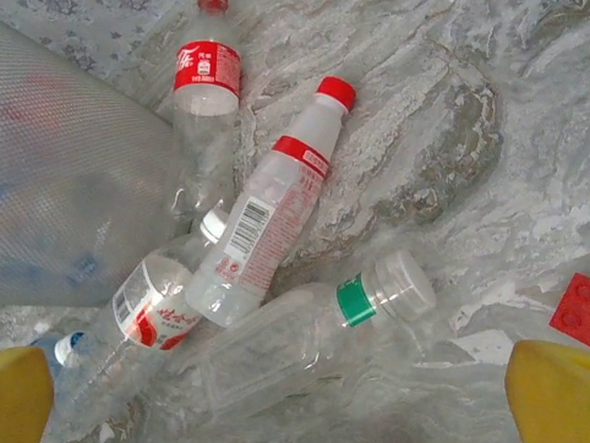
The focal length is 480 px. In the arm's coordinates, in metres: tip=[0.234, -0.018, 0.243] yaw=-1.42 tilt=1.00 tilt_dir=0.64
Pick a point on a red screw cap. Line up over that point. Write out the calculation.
Red screw cap: pixel (334, 87)
Spot straight below the gripper: (526, 375)
Gap right in the image ≈ -0.089 m
Gap up in the image ≈ 0.210 m
Image right, in the arm's axes = (cos(yaw), sin(yaw)) = (cos(-1.42), sin(-1.42)) = (0.150, -0.989)
Image up, in the arm's axes = (-sin(yaw), cos(yaw)) = (0.989, 0.150)
Move = gap right × image right + gap up × image up = -0.089 × (0.150, -0.989) + 0.210 × (0.989, 0.150) = (0.194, 0.120) m
New position = tip + move = (0.234, -0.018) + (0.194, 0.120) = (0.428, 0.102) m
Length of the move = √(0.194² + 0.120²) = 0.228 m
Already lined up (within 0.02 m)? 0.228 ≥ 0.02, so no
